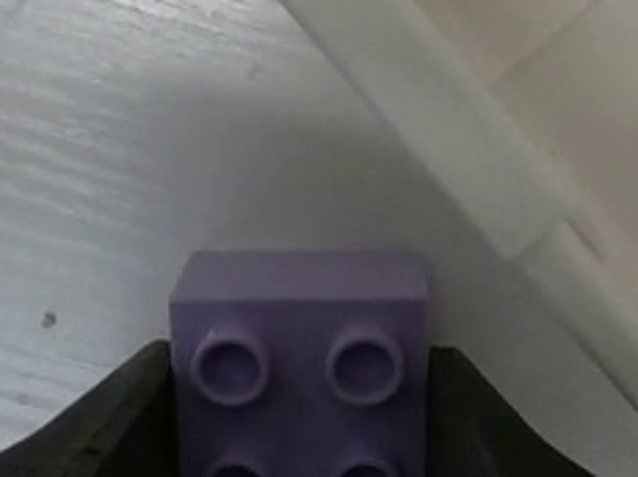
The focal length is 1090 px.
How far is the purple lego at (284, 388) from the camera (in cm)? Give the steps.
Actual size ≈ 2.9 cm
Edges: (178, 388), (423, 388)
Apparent size = 423 - 178 = 245 px
Depth = focal length × actual size / apparent size = 1090 × 2.9 / 245 = 12.9 cm
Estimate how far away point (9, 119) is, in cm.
14.2
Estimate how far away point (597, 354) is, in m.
0.088
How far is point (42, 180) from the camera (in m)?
0.144
